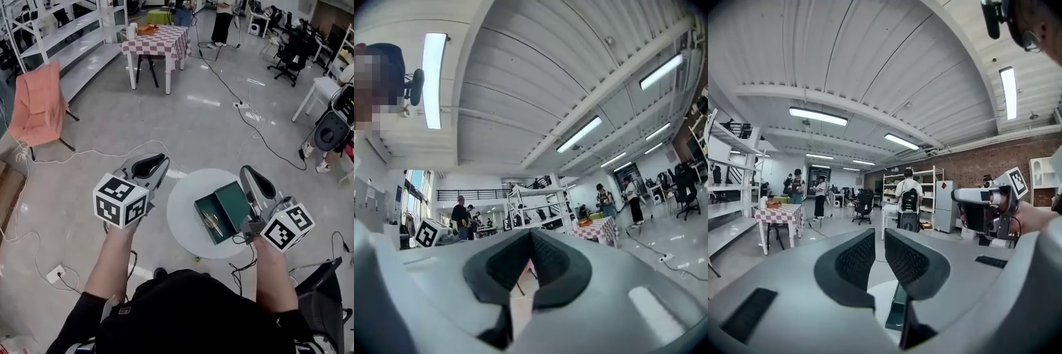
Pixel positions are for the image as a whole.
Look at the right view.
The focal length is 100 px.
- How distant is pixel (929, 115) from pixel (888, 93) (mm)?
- 1077 mm
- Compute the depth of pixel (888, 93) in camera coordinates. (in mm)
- 1580 mm
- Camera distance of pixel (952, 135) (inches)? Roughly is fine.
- 110 in
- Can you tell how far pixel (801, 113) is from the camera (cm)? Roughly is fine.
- 143 cm
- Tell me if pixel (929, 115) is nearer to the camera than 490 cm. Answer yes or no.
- yes
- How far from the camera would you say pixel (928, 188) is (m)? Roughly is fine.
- 3.90 m
